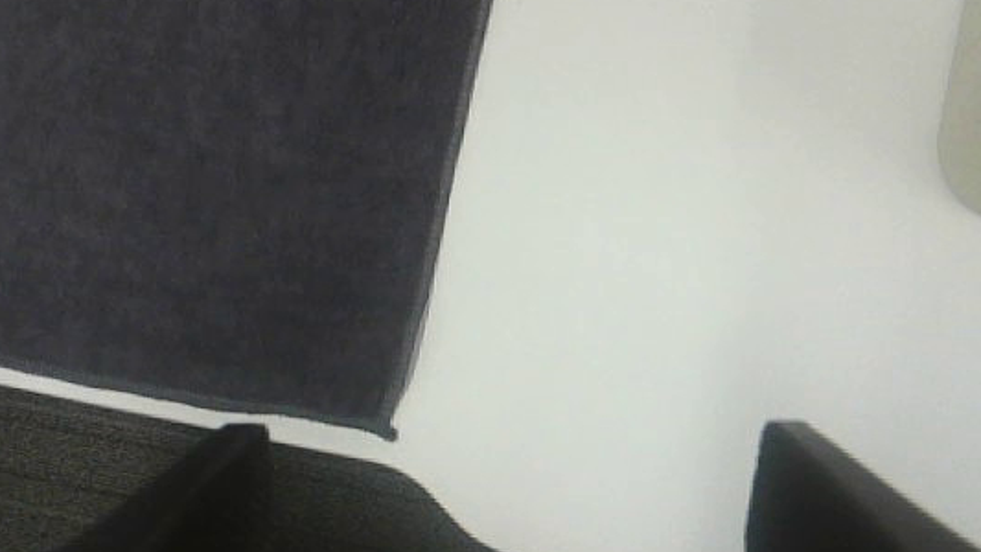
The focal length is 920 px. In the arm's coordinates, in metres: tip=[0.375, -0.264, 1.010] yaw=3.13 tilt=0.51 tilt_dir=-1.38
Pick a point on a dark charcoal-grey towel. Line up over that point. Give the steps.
Dark charcoal-grey towel: pixel (201, 46)
Where the gripper would land: (562, 409)
Error right in the image ≈ -0.172 m
Error up in the image ≈ 0.168 m
Image right, in the arm's axes = (cos(yaw), sin(yaw)) = (cos(3.13), sin(3.13)) = (-1.000, 0.012)
Image up, in the arm's axes = (-sin(yaw), cos(yaw)) = (-0.012, -1.000)
Move = error right × image right + error up × image up = -0.172 × (-1.000, 0.012) + 0.168 × (-0.012, -1.000) = (0.170, -0.170) m
Goal = tip + move = (0.375, -0.264) + (0.170, -0.170) = (0.545, -0.434) m
Distance to move = √(0.170² + (-0.170)²) = 0.240 m
Lined up already (within 0.02 m)? 0.240 ≥ 0.02, so no
